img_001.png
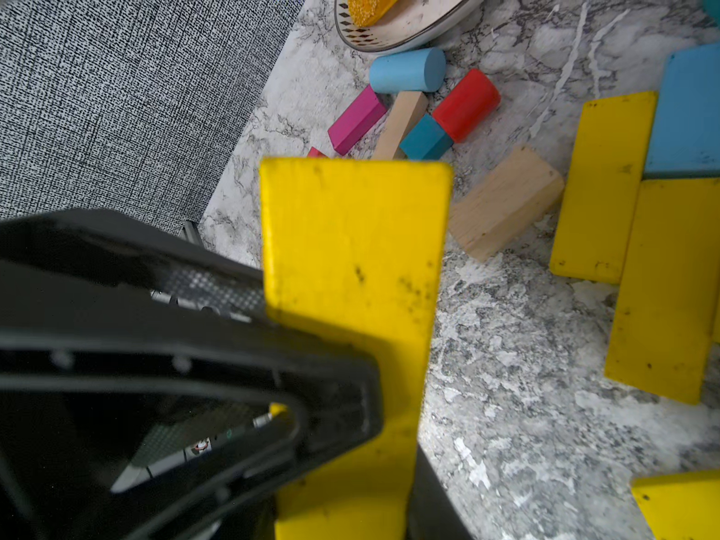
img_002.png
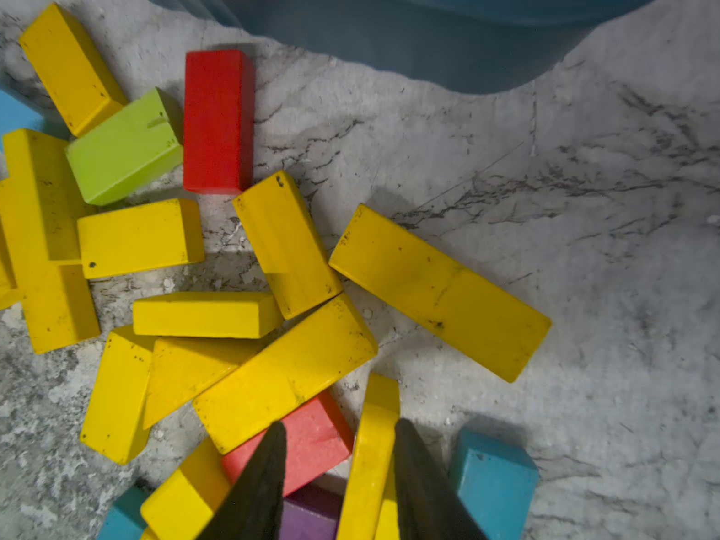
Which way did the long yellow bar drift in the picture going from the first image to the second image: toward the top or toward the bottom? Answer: toward the bottom
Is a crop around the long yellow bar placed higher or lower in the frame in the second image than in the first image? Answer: lower
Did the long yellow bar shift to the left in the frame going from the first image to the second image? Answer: yes
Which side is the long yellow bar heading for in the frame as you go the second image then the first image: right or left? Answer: right
